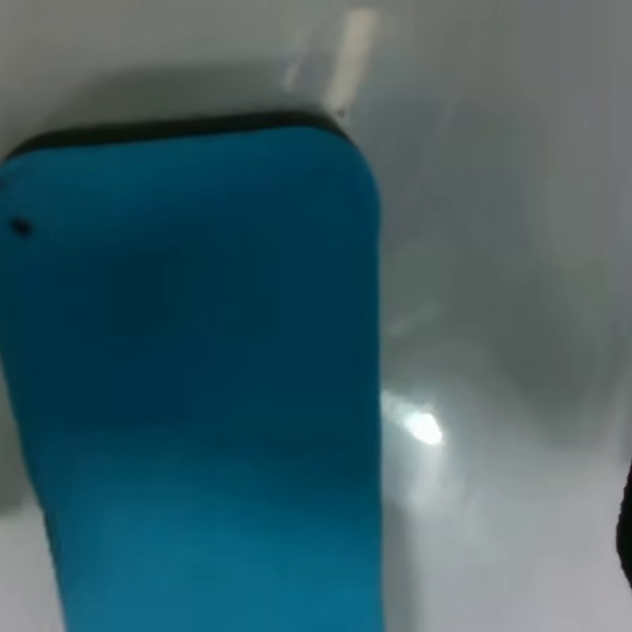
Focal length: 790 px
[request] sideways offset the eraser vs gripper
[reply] Left by 0.7in.
